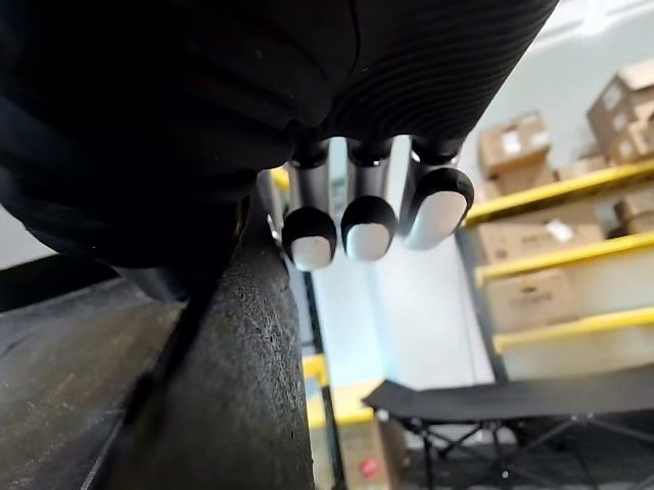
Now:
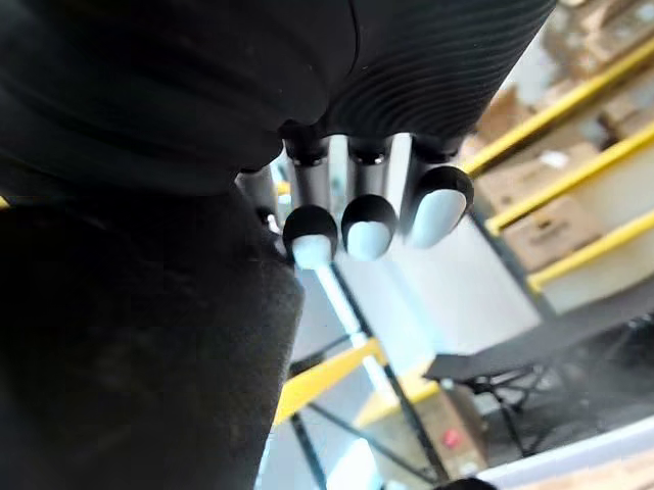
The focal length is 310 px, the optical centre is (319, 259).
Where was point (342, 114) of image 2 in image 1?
on the gripper
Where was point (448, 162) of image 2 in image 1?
on the gripper
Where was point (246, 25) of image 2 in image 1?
on the gripper
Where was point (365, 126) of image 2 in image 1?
on the gripper
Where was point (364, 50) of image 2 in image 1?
on the gripper
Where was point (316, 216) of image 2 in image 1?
on the gripper
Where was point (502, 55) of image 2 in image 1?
on the gripper
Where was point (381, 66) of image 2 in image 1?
on the gripper
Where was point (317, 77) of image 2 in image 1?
on the gripper
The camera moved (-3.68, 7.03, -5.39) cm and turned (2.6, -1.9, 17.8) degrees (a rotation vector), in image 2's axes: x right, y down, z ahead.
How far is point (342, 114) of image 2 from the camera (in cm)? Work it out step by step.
Match in image 1: it moves with the camera, so can't triangulate
Depth by eye ≈ 8.2 cm
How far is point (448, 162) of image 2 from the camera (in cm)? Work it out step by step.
Match in image 1: it moves with the camera, so can't triangulate
Depth by eye ≈ 10.1 cm
